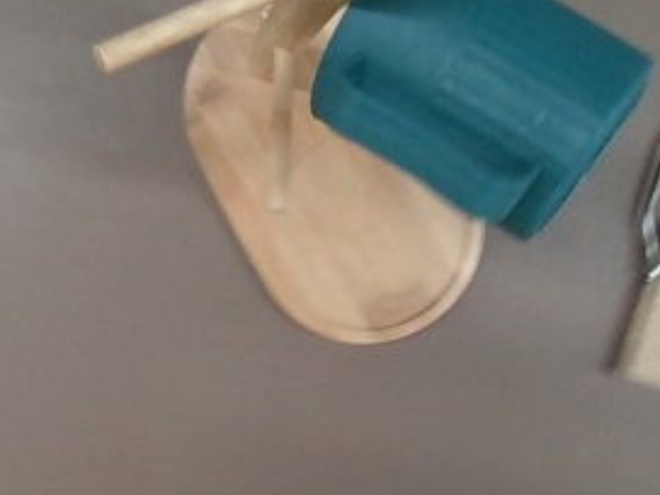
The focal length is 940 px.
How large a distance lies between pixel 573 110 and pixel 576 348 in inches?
12.80

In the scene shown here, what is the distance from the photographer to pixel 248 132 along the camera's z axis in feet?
1.846

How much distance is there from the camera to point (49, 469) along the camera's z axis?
55.9cm

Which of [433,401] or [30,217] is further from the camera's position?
[433,401]

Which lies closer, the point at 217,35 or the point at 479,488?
the point at 217,35

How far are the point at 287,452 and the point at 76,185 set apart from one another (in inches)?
8.26

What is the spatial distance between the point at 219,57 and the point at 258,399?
20.6cm

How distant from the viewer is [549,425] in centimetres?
61.1

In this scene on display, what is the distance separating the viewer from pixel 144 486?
57.0 centimetres

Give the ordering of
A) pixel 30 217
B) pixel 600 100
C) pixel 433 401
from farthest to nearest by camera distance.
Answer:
pixel 433 401
pixel 30 217
pixel 600 100

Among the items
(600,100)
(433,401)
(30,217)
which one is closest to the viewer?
(600,100)

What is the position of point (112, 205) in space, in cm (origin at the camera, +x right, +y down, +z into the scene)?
(-13.1, -2.5, 55.9)

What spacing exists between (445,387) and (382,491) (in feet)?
0.253

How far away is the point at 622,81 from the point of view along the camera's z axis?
31.8cm

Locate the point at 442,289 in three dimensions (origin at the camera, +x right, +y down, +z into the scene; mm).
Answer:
(66, 27, 586)

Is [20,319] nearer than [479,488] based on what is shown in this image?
Yes

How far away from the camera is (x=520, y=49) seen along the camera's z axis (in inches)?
12.35

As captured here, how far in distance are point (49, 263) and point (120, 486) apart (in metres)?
0.146

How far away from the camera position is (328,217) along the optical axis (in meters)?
0.572

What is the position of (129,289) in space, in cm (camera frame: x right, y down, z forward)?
(-12.2, 2.6, 56.3)

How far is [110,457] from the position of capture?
56.5cm

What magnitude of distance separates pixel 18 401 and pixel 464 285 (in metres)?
0.282

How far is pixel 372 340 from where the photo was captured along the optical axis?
58.0 centimetres
